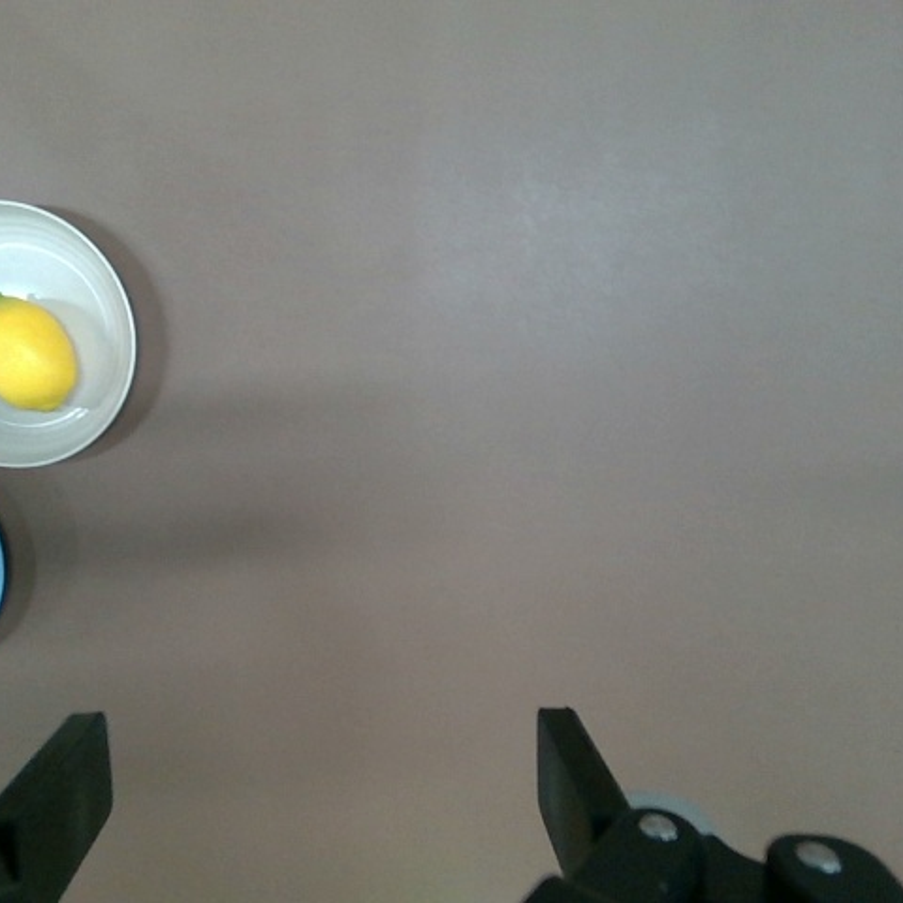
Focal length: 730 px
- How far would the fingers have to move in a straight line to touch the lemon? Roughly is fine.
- 434 mm
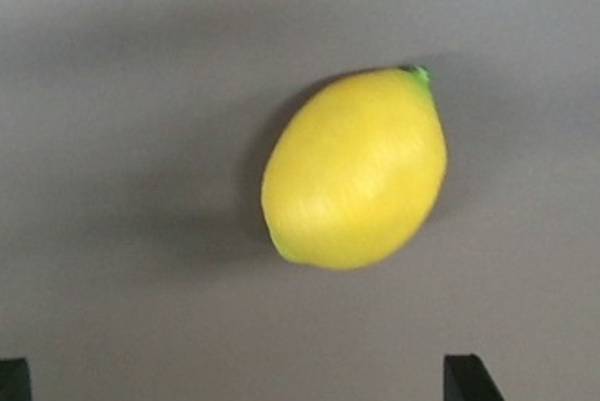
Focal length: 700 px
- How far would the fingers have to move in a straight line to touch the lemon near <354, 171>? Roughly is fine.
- 95 mm
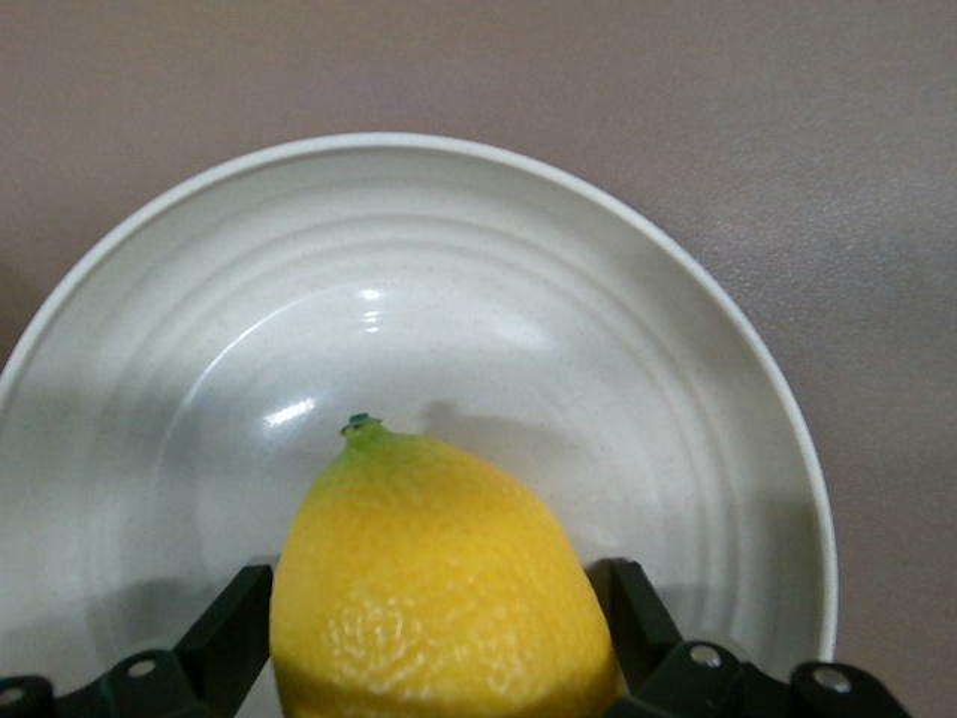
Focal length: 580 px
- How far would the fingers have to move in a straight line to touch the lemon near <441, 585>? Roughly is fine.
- 73 mm
